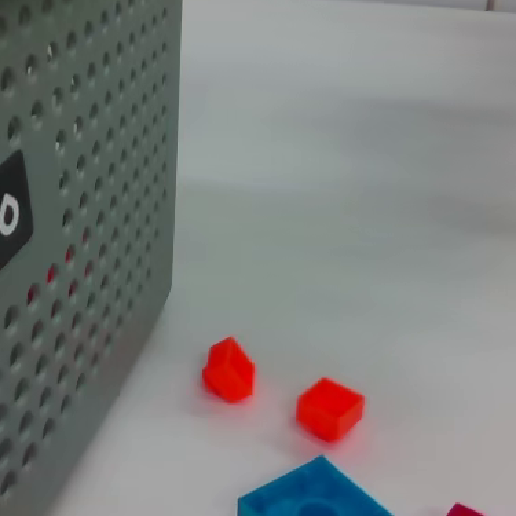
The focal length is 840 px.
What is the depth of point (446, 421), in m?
0.276
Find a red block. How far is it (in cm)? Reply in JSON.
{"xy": [330, 407], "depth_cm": 26.5}
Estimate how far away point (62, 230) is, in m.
0.206
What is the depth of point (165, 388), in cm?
29.2
